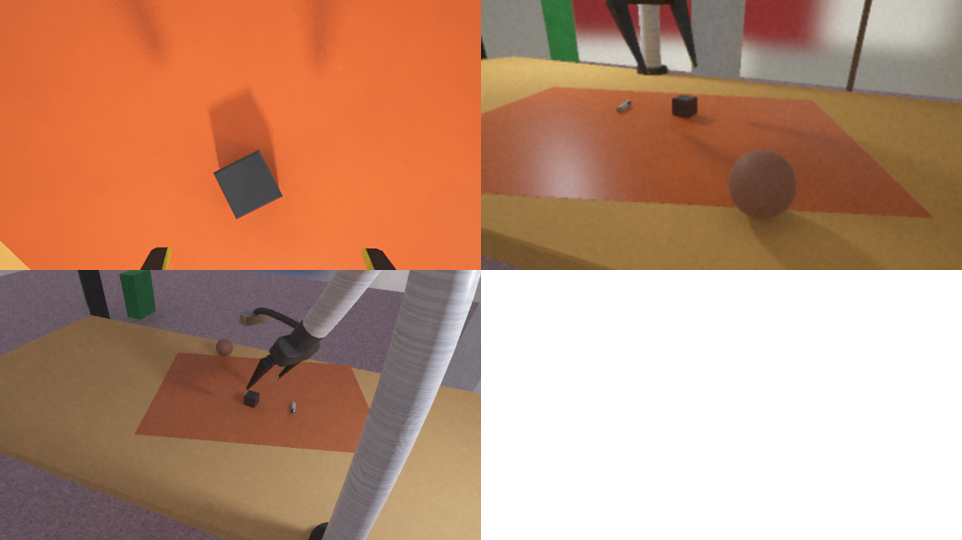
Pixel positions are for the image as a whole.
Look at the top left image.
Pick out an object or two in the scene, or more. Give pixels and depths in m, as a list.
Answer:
- cube [247, 184]: 0.179 m

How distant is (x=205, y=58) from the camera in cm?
21.5

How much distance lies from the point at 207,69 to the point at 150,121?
54mm

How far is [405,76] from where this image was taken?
0.207m

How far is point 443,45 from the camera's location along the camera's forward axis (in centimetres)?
20.6

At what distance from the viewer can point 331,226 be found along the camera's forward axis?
205 mm

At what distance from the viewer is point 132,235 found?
0.696ft

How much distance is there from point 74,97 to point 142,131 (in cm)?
5.6

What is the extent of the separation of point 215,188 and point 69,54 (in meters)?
0.144

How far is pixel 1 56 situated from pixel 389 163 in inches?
11.29

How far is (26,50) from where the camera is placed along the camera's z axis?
223 mm

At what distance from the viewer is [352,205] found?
0.671 ft

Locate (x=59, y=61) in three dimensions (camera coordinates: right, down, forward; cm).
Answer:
(-13.2, -5.4, 22.1)

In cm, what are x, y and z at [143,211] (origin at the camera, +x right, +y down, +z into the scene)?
(-6.7, 5.3, 21.2)

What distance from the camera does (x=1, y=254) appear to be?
217mm
